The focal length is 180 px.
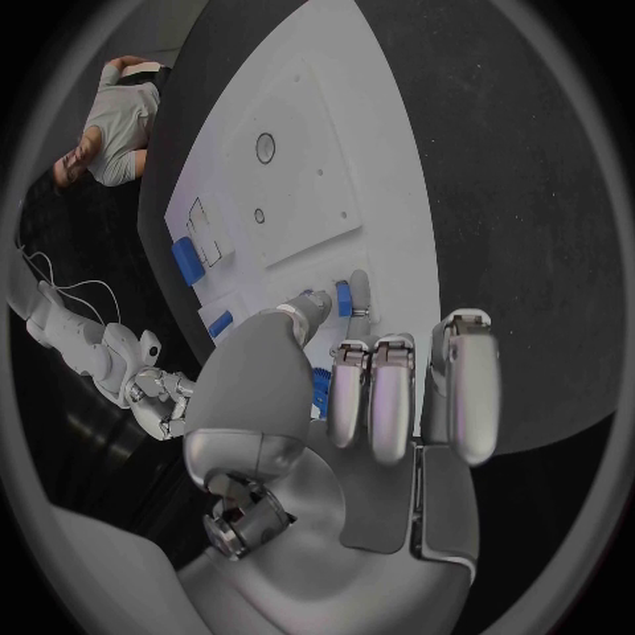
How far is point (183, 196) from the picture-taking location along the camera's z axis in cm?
20.3

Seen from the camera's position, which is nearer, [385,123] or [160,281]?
[385,123]

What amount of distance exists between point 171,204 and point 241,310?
21.2cm

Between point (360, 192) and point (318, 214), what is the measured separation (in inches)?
1.38

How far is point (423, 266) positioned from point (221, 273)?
24.9 centimetres

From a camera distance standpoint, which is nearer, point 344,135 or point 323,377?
point 344,135

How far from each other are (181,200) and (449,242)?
1.128 ft

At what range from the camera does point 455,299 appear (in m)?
0.124

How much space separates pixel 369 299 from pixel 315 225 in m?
0.064

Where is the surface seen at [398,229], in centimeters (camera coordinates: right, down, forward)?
(5.7, -5.1, 11.8)

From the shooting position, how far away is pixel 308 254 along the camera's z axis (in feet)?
0.526

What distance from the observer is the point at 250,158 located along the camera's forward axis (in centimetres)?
13.2

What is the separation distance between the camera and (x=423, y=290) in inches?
5.06

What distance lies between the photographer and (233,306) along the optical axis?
0.771 feet

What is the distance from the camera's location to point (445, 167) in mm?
91

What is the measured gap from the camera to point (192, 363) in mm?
922

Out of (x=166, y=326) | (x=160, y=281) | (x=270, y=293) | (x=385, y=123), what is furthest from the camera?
(x=166, y=326)

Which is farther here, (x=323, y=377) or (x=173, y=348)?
(x=173, y=348)

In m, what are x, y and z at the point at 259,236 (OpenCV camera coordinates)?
(-0.060, -0.064, 0.165)

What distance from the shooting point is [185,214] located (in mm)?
217

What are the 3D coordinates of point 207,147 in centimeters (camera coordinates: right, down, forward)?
(-13.7, -16.2, 15.3)

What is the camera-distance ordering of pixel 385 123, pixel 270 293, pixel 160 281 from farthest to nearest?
pixel 160 281 → pixel 270 293 → pixel 385 123

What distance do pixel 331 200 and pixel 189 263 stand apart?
23.1 centimetres
